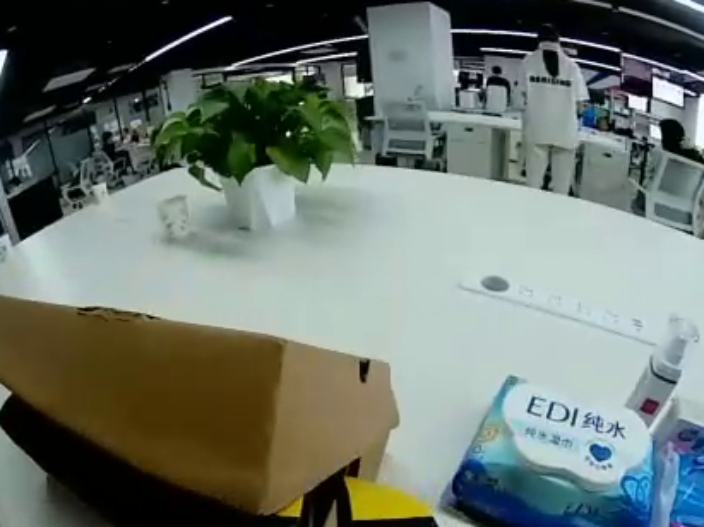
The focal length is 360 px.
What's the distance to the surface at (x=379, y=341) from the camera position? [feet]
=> 1.2
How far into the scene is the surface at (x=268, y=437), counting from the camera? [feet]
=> 0.2
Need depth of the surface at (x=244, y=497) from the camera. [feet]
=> 0.2
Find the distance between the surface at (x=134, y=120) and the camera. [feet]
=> 17.8
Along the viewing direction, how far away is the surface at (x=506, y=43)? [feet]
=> 17.2
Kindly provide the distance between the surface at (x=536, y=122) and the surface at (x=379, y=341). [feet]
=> 8.4
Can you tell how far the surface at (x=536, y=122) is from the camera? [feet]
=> 7.4
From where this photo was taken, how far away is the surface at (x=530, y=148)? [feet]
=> 7.9
